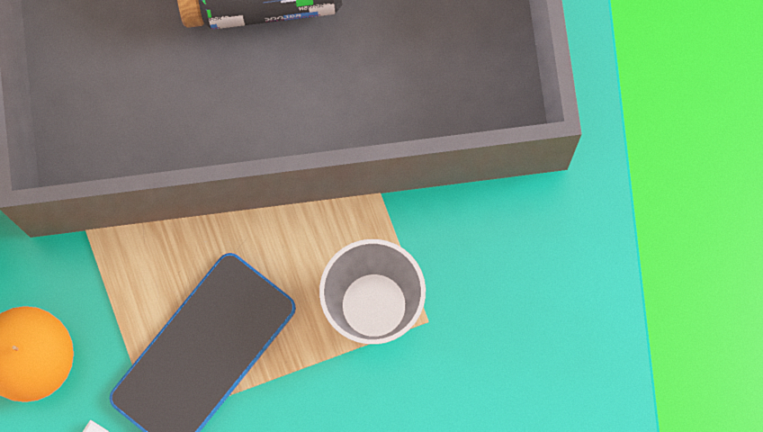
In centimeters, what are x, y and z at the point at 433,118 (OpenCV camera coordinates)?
(3.8, -7.3, 148.2)

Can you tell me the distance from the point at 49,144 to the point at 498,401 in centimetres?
38.3

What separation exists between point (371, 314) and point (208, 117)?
19.2cm

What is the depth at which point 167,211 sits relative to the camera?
1.44m

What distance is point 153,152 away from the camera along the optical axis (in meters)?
1.48

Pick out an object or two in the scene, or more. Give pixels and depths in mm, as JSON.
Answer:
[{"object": "cup", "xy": [372, 292], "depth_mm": 1456}]

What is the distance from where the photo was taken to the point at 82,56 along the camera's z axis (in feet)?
4.90

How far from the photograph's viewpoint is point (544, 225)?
1470mm

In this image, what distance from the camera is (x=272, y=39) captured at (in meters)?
1.50

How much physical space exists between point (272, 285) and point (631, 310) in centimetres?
26.3

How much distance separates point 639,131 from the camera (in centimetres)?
239.6

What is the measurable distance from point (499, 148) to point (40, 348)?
0.35 meters

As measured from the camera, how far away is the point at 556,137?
4.459 ft

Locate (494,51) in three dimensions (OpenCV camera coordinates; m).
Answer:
(0.084, -0.123, 1.491)

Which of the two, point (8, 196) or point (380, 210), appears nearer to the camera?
point (8, 196)

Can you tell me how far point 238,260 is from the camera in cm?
145.7
